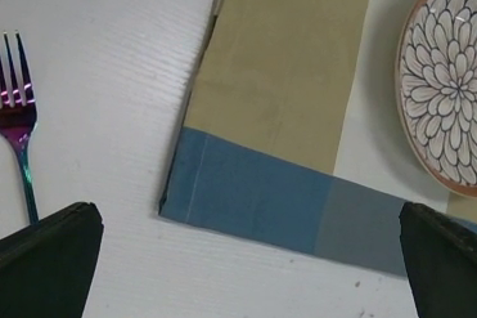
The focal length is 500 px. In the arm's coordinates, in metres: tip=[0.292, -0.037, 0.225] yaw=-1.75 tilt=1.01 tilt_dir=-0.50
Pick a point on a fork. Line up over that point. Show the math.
Fork: at (12, 106)
Spot straight below the gripper: (117, 196)
Gap right in the picture ≈ -0.065 m
Gap up in the picture ≈ 0.057 m
Picture right, in the arm's axes = (cos(yaw), sin(yaw)) = (cos(-1.75), sin(-1.75)) = (-0.178, -0.984)
Picture up, in the arm's axes = (-sin(yaw), cos(yaw)) = (0.984, -0.178)
Move = gap right × picture right + gap up × picture up = -0.065 × (-0.178, -0.984) + 0.057 × (0.984, -0.178) = (0.068, 0.054) m
Goal = tip + move = (0.292, -0.037) + (0.068, 0.054) = (0.360, 0.017) m
Distance to move = √(0.068² + 0.054²) = 0.087 m
Already lined up (within 0.02 m)? 0.087 ≥ 0.02, so no
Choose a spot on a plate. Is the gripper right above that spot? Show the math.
Plate: at (475, 68)
Spot straight below the gripper: (117, 196)
Gap right in the picture ≈ 0.335 m
Gap up in the picture ≈ 0.118 m
Picture right, in the arm's axes = (cos(yaw), sin(yaw)) = (cos(-1.75), sin(-1.75)) = (-0.178, -0.984)
Picture up, in the arm's axes = (-sin(yaw), cos(yaw)) = (0.984, -0.178)
Move = gap right × picture right + gap up × picture up = 0.335 × (-0.178, -0.984) + 0.118 × (0.984, -0.178) = (0.056, -0.351) m
Goal = tip + move = (0.292, -0.037) + (0.056, -0.351) = (0.348, -0.388) m
Distance to move = √(0.056² + (-0.351)²) = 0.355 m
Lined up (within 0.02 m)? 0.355 ≥ 0.02, so no
